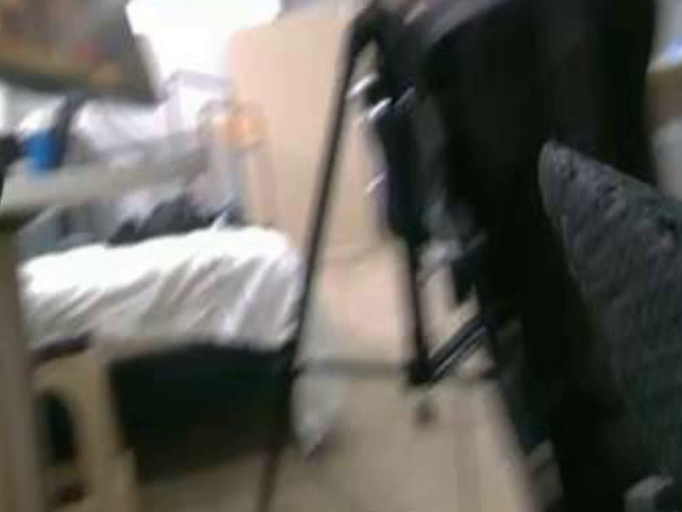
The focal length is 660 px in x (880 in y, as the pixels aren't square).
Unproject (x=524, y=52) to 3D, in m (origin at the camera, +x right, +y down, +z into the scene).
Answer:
(0.208, -0.179, 0.807)

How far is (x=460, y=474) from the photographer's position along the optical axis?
1807mm

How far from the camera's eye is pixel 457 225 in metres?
0.905

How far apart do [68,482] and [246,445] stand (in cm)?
66.3

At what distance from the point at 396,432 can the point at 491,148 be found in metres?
1.371

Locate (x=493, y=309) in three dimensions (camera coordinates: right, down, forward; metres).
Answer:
(0.187, 0.048, 0.905)

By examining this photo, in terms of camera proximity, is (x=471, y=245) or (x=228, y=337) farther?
(x=228, y=337)

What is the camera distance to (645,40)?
0.817 metres

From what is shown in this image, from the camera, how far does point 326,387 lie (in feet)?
6.598

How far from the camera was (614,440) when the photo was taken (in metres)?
0.848

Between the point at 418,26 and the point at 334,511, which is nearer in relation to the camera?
the point at 418,26

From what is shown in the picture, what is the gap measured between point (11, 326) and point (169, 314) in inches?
39.95

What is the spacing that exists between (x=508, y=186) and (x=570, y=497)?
0.295m

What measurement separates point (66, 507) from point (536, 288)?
48.53 inches

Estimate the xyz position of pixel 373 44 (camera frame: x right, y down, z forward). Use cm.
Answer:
(4.1, -22.2, 93.1)

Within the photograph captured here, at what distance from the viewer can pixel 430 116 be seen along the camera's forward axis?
0.889 metres

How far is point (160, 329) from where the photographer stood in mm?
2008

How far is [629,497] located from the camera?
85.7cm

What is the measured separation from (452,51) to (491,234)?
0.586 feet

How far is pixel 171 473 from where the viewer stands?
2069mm
